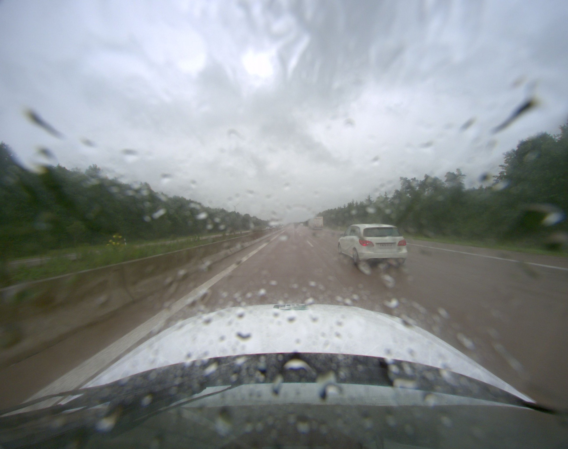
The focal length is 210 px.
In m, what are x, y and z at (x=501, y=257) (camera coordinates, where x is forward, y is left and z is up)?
(8.96, -8.99, -1.44)

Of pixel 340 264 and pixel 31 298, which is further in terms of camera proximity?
pixel 340 264

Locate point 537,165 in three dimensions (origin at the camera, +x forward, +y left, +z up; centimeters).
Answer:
(2114, -2480, 565)

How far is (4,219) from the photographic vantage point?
31.4 m

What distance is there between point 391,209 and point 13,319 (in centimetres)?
5880

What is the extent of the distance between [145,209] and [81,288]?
6782cm

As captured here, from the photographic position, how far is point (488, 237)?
26.4 meters

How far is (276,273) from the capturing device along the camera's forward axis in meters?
6.62

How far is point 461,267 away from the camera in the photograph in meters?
7.12

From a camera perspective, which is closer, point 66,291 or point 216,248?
point 66,291

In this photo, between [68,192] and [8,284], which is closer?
[8,284]

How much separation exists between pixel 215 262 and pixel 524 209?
3248cm

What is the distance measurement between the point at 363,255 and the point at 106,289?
6.60 metres

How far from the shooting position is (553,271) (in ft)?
21.0

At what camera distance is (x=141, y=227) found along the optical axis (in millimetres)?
58556

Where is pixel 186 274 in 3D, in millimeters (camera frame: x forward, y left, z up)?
(6258, 2990, -1481)

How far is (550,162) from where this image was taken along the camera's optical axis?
67.5 ft

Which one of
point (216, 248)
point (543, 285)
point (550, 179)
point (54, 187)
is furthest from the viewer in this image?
point (54, 187)

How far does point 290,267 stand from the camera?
757 cm

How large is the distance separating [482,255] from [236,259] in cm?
1129

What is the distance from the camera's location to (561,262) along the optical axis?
7.72 meters

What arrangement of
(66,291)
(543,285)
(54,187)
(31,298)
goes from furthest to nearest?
(54,187), (543,285), (66,291), (31,298)

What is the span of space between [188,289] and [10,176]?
2093 inches
